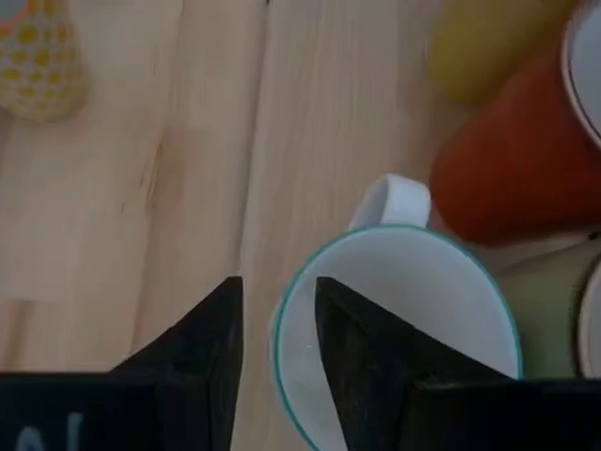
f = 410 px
Operator: If the white handle at column 395, row 204 gets towed away from the middle of the image, which side goes first, right or left?
Robot: Right
Operator: Moving the white handle at column 395, row 204 only sideways to close the gap with the yellow-dotted mug at column 3, row 41, does it go right or left?
Robot: Left
Operator: To separate the yellow-dotted mug at column 3, row 41 from the gripper, is it good advice to move the yellow-dotted mug at column 3, row 41 toward the camera image's left?
Robot: Yes
